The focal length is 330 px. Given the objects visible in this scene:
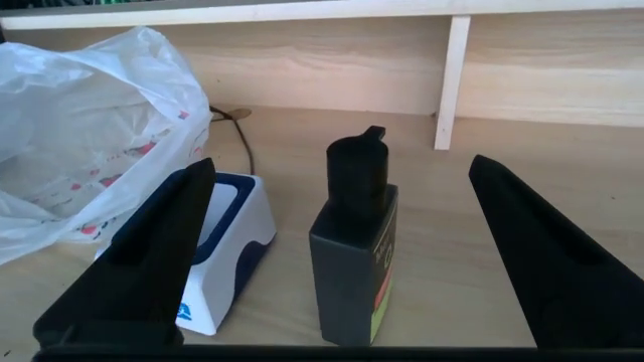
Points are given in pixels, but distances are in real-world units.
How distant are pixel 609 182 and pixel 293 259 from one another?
1.067ft

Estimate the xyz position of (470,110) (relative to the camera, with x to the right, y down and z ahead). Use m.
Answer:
(0.204, -0.097, 0.450)

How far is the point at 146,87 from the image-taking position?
1.190ft

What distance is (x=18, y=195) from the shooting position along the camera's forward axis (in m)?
0.41

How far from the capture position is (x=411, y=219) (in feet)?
1.04

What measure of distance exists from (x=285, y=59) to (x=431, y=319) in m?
0.42

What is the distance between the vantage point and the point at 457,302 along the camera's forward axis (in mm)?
243

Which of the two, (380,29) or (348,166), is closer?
(348,166)

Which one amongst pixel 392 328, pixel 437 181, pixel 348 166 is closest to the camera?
pixel 348 166

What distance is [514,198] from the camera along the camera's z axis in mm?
94

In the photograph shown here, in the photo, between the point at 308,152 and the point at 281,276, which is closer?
the point at 281,276

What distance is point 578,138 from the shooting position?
15.63 inches

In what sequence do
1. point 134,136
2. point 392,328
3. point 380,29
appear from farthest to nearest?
point 134,136, point 380,29, point 392,328

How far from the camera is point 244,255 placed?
25.7 centimetres

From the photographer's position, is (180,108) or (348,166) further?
(180,108)

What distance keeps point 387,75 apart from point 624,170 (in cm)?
29.2

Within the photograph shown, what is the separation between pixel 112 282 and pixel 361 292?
0.435 ft

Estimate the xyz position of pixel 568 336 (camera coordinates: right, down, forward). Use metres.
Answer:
(0.055, 0.035, 0.073)

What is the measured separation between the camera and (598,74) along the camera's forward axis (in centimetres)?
37.6

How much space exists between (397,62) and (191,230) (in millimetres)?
425

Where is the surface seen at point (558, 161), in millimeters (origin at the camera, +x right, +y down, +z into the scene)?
(265, -22, 366)

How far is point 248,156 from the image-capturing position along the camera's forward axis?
0.45 m

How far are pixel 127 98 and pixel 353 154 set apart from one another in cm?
48.0
